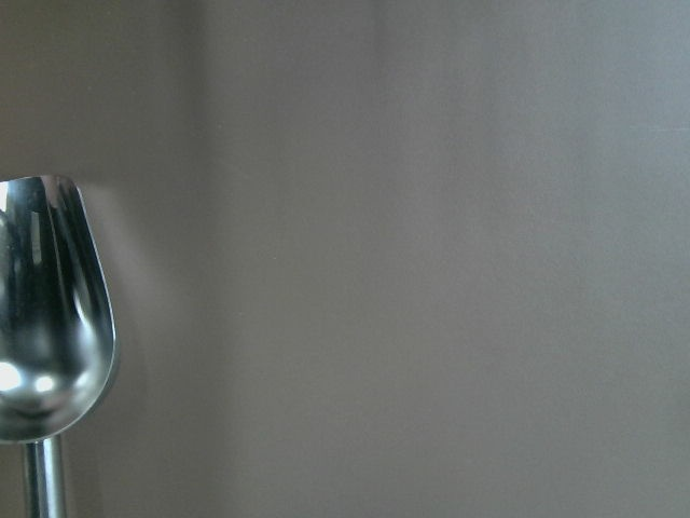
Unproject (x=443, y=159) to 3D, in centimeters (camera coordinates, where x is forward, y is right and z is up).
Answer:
(30.5, 5.9, 6.0)

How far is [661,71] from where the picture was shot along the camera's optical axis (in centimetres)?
30.7

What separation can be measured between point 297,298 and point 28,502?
0.19m

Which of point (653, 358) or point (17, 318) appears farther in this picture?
point (653, 358)

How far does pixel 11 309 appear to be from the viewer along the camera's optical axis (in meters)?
0.28

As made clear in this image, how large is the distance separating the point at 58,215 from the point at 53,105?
0.07 meters

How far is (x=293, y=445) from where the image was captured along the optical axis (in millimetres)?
314

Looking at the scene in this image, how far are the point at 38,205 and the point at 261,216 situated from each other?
128 mm

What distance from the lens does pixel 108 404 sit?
12.09 inches

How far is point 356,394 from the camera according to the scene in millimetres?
313

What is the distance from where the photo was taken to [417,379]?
31.4cm

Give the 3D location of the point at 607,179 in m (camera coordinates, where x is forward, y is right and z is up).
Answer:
(0.310, 0.162, 0.048)

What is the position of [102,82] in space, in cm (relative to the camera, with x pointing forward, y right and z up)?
(29.4, -14.4, 10.3)

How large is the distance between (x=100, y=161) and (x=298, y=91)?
125 mm

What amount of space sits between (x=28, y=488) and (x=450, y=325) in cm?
25.8

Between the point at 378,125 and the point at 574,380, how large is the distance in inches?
7.98

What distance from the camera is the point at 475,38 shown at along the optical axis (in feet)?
0.99

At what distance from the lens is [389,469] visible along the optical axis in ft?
1.04

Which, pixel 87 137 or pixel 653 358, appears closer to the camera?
pixel 87 137

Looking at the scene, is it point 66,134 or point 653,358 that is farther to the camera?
point 653,358

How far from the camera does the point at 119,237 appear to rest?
0.986 feet
